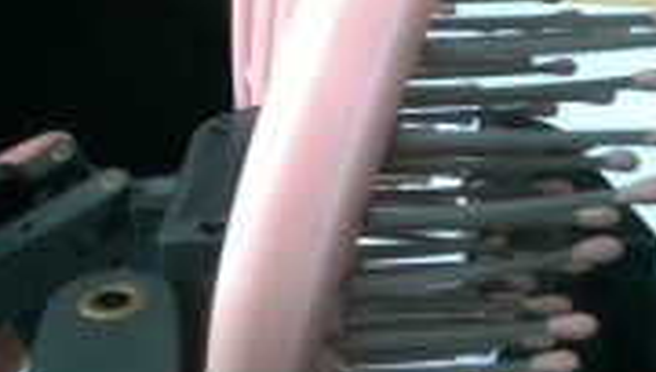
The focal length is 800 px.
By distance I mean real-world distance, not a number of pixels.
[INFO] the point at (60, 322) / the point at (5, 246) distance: 13.1 cm.
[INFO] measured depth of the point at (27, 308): 19.0 cm.
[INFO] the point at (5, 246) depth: 18.8 cm.
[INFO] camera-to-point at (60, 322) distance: 6.8 cm.
